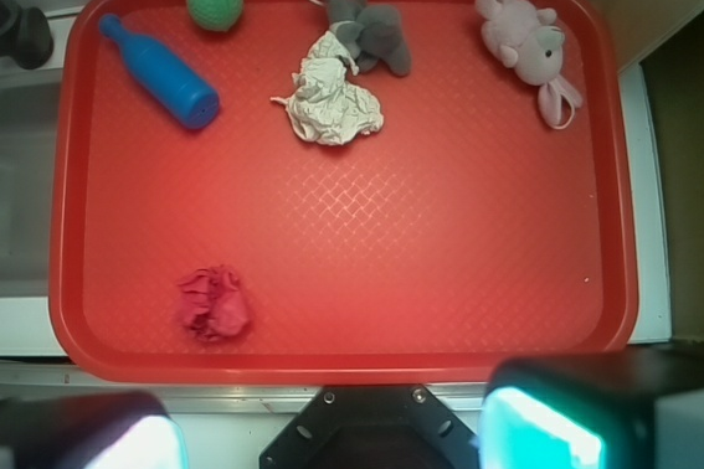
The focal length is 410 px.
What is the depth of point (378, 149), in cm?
29.3
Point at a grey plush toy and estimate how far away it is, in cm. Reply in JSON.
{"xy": [366, 29], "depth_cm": 27.5}
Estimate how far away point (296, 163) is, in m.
0.292
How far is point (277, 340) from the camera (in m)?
0.282
